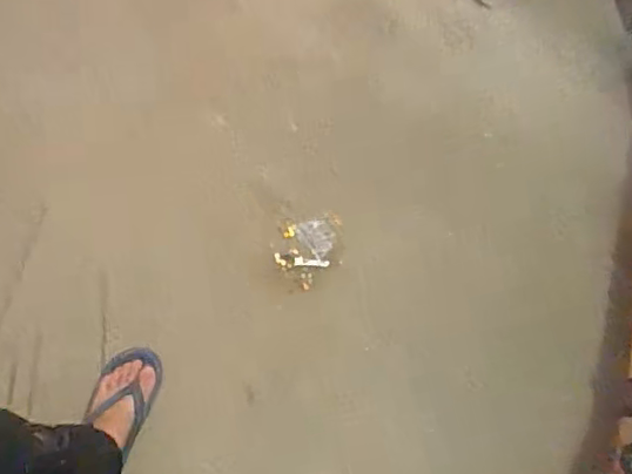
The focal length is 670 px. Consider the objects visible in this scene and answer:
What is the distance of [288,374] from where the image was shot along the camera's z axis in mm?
1315

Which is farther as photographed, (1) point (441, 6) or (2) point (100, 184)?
(1) point (441, 6)

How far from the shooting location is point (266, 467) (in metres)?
1.30

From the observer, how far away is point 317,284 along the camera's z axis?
4.271 feet

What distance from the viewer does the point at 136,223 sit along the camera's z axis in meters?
1.30

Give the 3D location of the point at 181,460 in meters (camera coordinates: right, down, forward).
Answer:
(-0.255, 0.424, 1.269)

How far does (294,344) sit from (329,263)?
178 millimetres

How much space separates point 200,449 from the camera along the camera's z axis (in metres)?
1.28

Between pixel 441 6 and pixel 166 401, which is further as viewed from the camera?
pixel 441 6

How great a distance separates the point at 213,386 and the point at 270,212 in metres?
0.36

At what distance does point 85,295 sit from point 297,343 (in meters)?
0.41

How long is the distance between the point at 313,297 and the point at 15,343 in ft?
1.82

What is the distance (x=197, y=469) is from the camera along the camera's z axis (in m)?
1.28

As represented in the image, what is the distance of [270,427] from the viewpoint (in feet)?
4.28

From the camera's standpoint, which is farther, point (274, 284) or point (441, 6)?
point (441, 6)

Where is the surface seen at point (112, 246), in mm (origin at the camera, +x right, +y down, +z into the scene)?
(-389, 19, 1280)

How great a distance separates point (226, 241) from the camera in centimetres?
129.4

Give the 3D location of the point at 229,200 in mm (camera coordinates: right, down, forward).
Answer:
(-170, -73, 1322)

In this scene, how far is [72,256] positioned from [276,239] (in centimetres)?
38.7

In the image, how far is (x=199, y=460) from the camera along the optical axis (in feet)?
4.19

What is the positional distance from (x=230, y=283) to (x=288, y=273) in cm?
11.3
